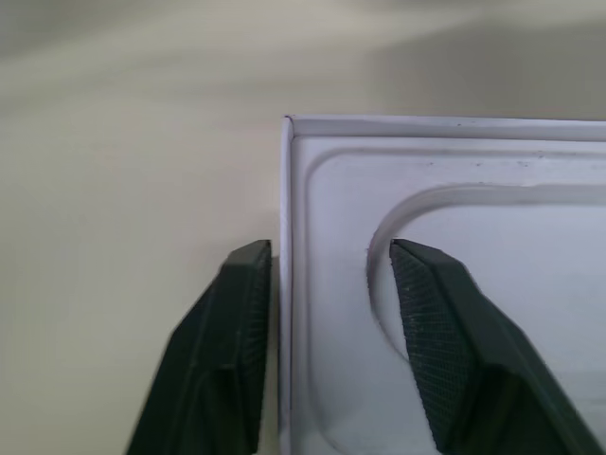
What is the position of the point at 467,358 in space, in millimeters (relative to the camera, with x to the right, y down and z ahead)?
(27, 21, 60)

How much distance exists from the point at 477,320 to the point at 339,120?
0.068m

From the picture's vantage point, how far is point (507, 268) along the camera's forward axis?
10.6cm

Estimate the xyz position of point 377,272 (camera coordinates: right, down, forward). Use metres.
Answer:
(0.021, 0.012, 0.101)

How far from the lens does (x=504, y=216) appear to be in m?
0.111

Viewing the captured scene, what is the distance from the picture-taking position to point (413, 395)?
8.8 cm

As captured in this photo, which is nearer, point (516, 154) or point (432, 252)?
point (432, 252)

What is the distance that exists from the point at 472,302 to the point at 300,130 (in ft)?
0.221

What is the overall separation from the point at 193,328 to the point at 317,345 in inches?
1.34

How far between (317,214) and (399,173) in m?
0.028

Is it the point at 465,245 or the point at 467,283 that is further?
the point at 465,245

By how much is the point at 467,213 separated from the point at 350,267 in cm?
4.2

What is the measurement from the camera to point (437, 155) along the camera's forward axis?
0.112 m

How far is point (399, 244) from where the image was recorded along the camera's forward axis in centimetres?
8.9

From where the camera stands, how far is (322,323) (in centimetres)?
9.0

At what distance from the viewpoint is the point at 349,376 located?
87 millimetres

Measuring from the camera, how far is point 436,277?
7.3 cm

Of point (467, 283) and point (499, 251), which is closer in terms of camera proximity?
point (467, 283)

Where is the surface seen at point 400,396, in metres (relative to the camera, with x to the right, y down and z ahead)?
(0.024, 0.040, 0.087)

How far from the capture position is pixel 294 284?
0.093 m

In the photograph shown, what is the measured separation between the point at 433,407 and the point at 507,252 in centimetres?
5.7
